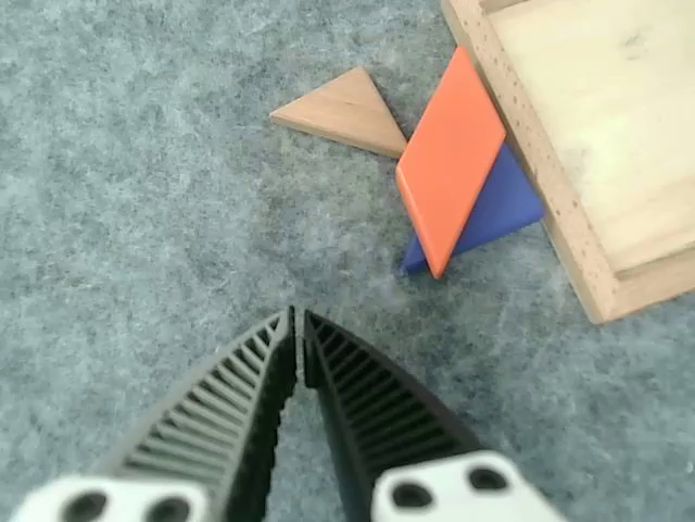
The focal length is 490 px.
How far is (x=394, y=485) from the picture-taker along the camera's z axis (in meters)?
0.071

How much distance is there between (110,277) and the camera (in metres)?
0.138

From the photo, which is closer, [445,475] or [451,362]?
[445,475]

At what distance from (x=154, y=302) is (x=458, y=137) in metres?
0.093

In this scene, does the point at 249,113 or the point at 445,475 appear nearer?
the point at 445,475

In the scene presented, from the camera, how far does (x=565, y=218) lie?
0.136 meters

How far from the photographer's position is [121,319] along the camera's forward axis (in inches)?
5.37

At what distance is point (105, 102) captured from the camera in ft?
0.487

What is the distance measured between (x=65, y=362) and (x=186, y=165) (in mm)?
63

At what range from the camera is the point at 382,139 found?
0.464 feet

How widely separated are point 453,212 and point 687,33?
0.331 ft

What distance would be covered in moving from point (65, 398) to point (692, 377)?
172 millimetres

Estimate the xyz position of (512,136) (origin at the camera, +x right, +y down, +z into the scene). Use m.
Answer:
(0.050, -0.033, 0.140)

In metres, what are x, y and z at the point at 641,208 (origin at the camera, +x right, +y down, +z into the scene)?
(0.088, -0.013, 0.143)

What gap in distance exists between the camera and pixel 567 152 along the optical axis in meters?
0.145

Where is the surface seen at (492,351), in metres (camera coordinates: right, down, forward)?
(0.044, 0.027, 0.139)

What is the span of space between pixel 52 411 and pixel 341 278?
85mm

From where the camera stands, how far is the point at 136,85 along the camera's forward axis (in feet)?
0.490

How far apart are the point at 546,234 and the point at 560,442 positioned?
0.189 ft

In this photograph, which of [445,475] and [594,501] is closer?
[445,475]

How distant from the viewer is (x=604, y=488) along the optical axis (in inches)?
5.29
